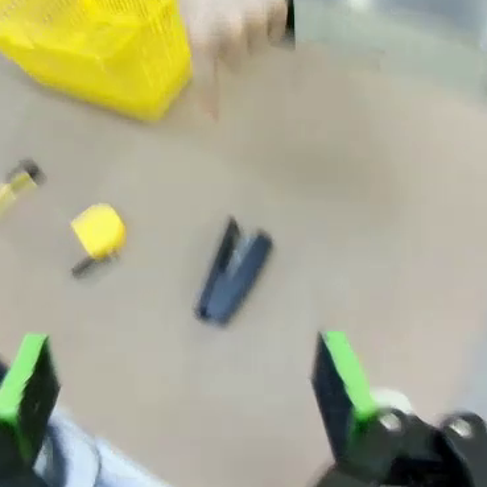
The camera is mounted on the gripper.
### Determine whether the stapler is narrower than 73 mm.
Yes.

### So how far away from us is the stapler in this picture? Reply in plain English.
About 513 mm.

